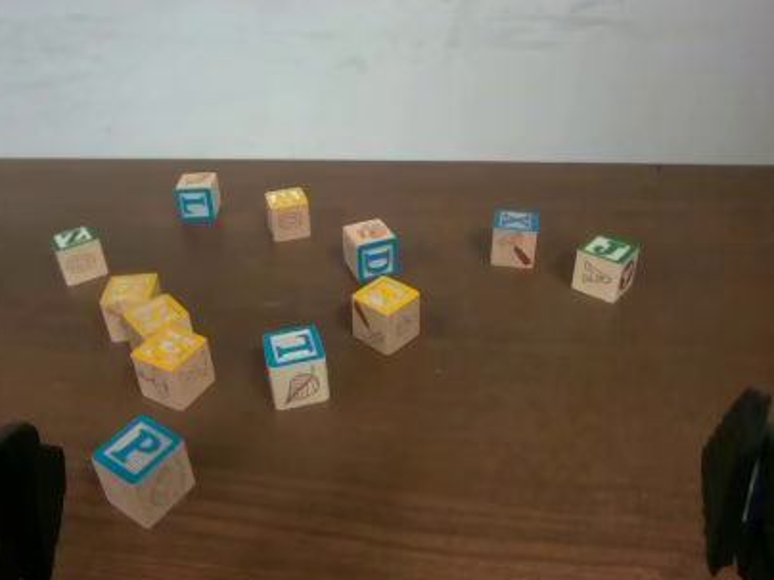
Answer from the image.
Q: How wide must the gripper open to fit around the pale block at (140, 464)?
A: About 0.041 metres.
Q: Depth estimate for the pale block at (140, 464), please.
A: About 0.270 metres.
